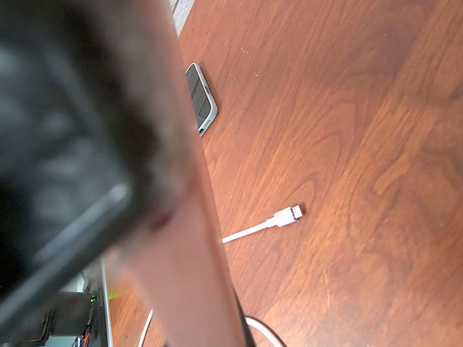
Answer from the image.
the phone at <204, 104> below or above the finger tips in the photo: above
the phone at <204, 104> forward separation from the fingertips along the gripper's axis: 29 cm
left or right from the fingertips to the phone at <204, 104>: left
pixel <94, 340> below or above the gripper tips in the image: below
